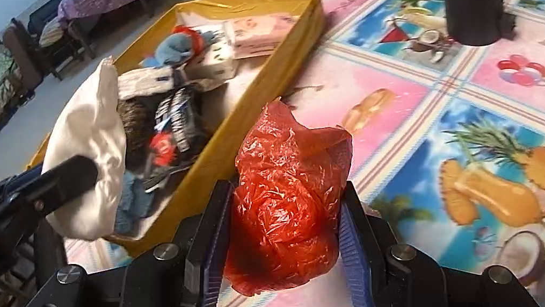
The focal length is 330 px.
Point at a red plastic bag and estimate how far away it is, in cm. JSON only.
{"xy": [293, 169], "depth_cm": 10.4}
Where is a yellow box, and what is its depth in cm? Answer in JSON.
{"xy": [216, 164], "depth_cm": 21.9}
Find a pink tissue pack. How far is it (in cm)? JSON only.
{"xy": [254, 35], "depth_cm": 31.6}
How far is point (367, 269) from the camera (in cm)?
7.3
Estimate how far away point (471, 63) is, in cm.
24.2
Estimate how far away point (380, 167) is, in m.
0.206
